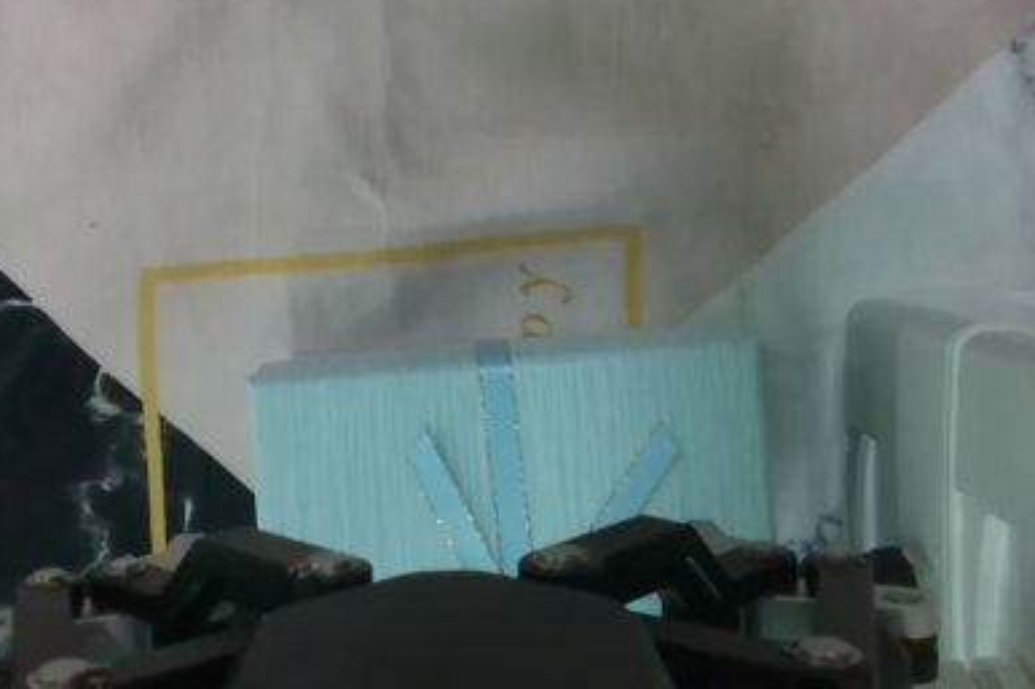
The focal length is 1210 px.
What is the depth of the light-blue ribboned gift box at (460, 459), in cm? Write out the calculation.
True size ~ 14.8 cm
Opposite edges: (259, 477), (764, 434)
Size in the image = sqrt((764 - 259)**2 + (477 - 434)**2) = 507 px
Distance = focal length * true size / size in the image = 1210 * 14.8 / 507 = 35.3 cm
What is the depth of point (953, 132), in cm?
42.5
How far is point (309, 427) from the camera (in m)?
0.35
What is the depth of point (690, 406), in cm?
35.3
